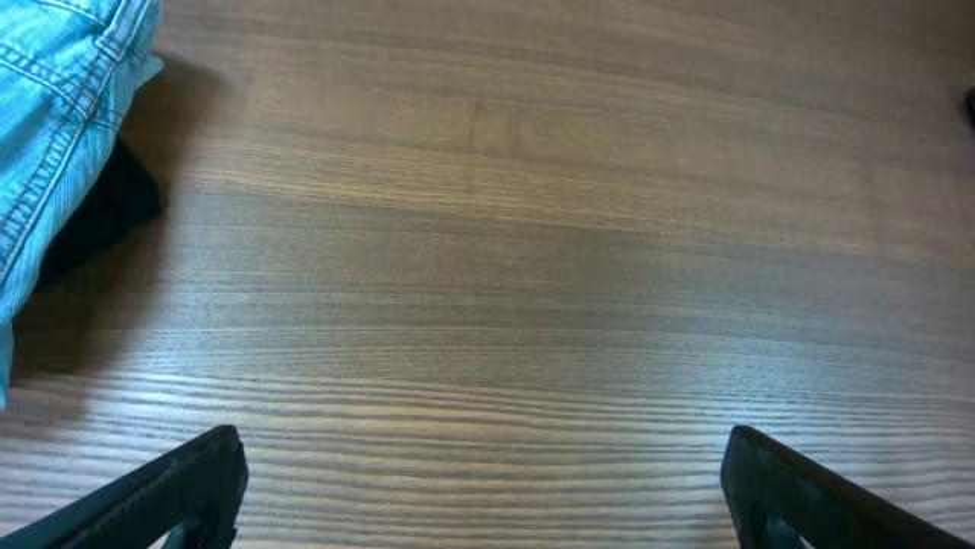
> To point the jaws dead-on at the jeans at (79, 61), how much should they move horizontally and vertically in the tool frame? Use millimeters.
Move the gripper 214 mm left and 60 mm up.
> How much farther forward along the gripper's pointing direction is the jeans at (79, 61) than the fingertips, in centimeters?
Roughly 20.8 cm.
